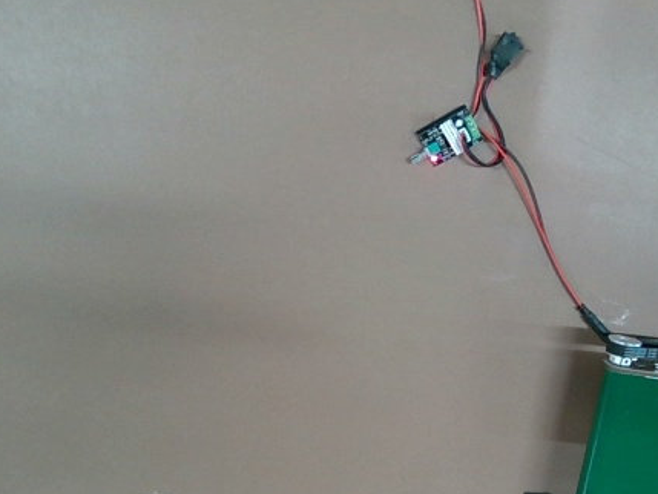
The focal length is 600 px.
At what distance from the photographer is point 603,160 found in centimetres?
51.9

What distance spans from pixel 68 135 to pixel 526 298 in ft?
1.44

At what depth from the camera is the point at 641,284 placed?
20.93 inches

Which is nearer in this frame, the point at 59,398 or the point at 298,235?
the point at 298,235

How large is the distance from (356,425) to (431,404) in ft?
0.25

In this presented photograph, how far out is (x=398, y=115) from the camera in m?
0.53

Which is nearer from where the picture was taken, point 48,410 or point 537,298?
point 537,298

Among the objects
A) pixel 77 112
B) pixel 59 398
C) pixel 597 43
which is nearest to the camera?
pixel 597 43

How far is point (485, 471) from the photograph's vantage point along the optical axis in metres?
0.57

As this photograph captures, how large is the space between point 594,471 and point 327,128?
385mm

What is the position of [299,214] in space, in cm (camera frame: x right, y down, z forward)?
(-2.5, -2.9, 54.7)

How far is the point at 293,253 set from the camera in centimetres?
55.2

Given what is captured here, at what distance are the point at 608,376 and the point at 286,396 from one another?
0.30m

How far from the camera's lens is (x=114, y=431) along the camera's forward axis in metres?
0.59

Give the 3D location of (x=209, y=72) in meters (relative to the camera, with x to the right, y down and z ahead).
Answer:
(-0.102, -0.150, 0.535)

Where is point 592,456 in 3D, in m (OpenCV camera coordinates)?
(0.232, 0.185, 0.492)

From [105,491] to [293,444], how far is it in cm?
19.7

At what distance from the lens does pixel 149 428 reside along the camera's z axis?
0.59 metres

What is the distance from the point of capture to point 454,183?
0.53m

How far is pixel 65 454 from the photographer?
59.8 centimetres

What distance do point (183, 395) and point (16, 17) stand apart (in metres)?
0.36

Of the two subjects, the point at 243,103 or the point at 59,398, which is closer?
the point at 243,103

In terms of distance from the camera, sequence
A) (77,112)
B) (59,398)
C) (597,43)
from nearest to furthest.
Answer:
(597,43), (77,112), (59,398)
